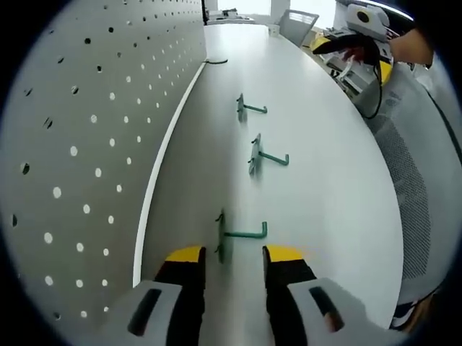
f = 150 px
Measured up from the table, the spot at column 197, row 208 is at 0 centimetres.
